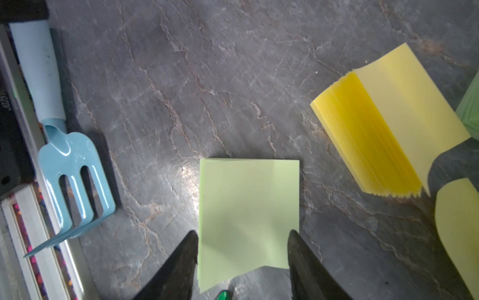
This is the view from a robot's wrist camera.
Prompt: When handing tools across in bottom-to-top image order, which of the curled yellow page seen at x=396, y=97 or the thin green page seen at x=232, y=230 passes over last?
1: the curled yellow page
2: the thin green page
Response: 1

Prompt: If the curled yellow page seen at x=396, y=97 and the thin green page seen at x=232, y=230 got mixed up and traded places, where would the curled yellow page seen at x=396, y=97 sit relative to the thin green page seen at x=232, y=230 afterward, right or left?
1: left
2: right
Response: 1

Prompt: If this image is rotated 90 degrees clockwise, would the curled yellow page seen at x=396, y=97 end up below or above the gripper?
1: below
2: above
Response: 1

